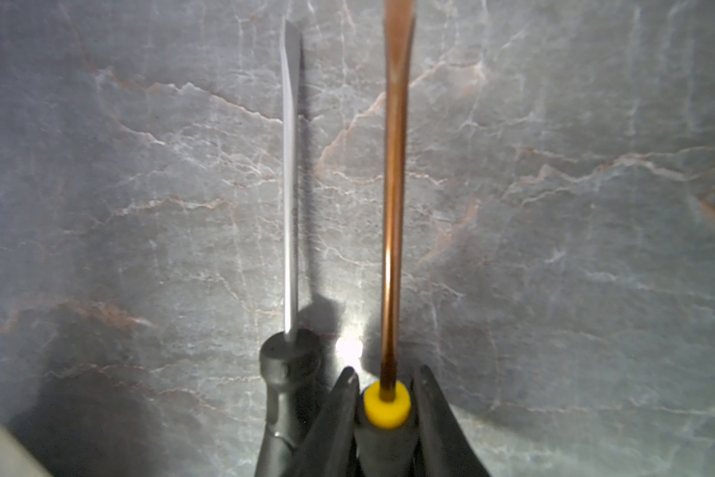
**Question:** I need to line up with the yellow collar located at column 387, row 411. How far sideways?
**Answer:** right 0.1 centimetres

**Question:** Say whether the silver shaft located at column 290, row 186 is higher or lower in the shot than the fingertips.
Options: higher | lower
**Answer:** higher

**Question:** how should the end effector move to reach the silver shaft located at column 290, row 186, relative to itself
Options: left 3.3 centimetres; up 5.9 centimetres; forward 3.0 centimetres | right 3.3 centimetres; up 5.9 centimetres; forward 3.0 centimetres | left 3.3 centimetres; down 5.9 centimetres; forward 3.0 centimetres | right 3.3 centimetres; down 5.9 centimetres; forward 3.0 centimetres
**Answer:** left 3.3 centimetres; up 5.9 centimetres; forward 3.0 centimetres

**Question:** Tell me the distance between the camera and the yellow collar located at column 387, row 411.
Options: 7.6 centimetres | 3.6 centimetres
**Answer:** 7.6 centimetres

